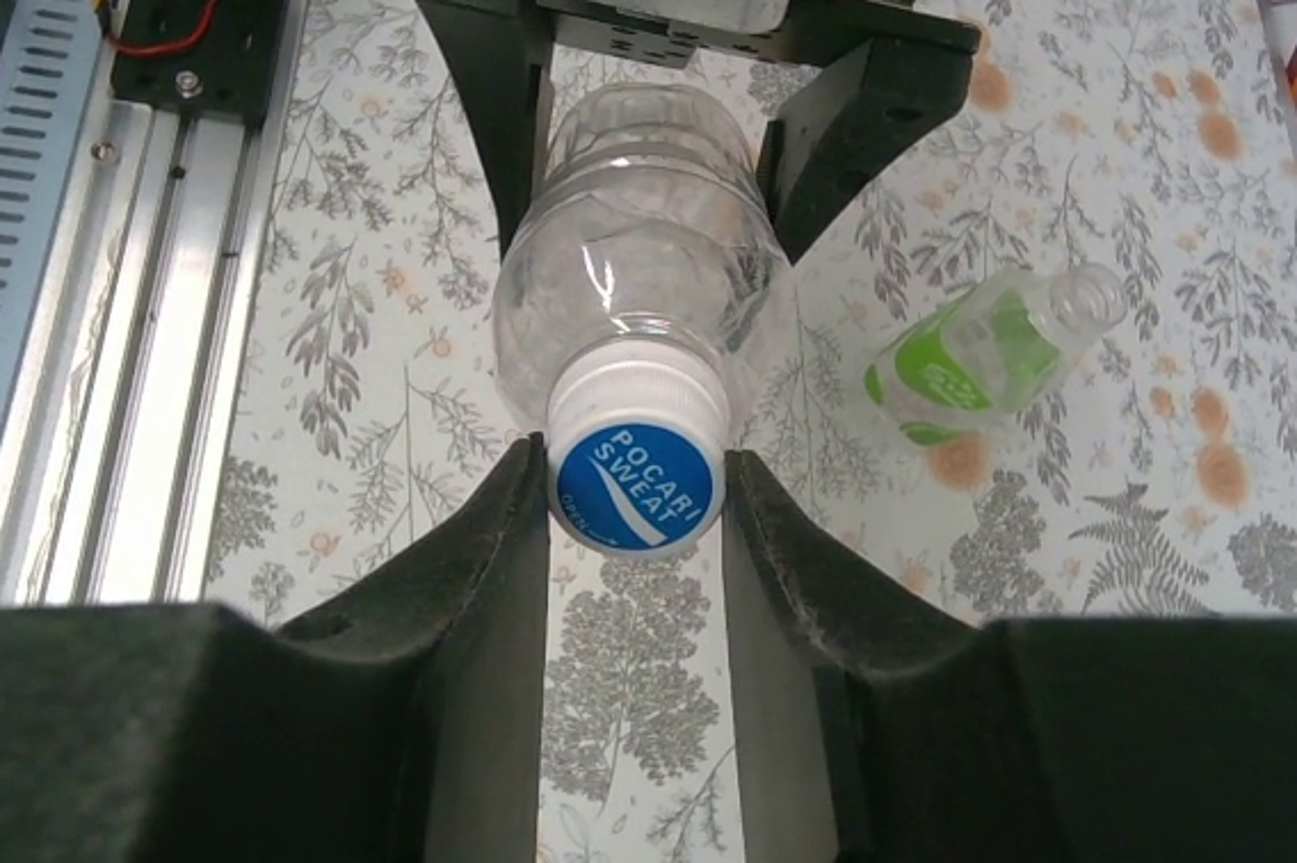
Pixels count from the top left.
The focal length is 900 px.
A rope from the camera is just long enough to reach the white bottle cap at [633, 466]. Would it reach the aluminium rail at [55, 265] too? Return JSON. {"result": "no"}
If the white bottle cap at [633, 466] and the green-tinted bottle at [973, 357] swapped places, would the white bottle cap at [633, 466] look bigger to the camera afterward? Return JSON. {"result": "no"}
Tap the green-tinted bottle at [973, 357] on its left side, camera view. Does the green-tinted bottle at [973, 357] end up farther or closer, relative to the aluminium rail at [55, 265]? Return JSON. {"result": "farther"}
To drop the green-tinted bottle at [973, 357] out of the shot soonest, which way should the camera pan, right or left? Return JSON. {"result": "left"}
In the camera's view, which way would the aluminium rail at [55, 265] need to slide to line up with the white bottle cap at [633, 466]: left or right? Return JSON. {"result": "right"}
